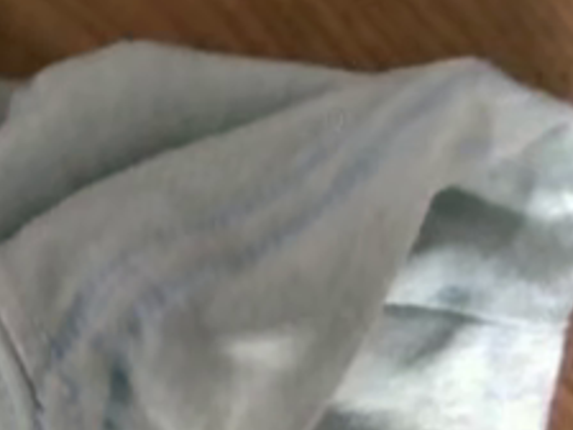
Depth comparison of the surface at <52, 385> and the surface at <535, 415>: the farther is the surface at <535, 415>.
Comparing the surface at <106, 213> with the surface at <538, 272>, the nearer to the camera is the surface at <106, 213>.
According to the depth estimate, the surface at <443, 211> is 124 mm from the camera.
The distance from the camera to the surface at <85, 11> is 130 mm.
